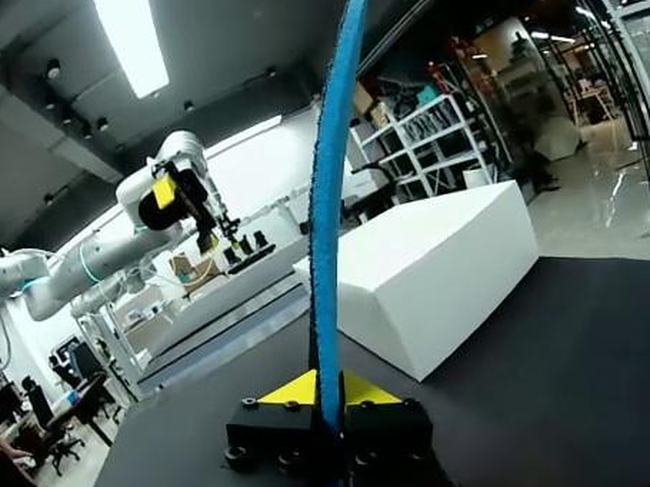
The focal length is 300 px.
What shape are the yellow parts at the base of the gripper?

They are triangular.

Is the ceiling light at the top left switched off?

No, it is lit.

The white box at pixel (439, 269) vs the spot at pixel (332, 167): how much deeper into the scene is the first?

roughly 252 millimetres

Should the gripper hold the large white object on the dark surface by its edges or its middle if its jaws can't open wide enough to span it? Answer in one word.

Edges

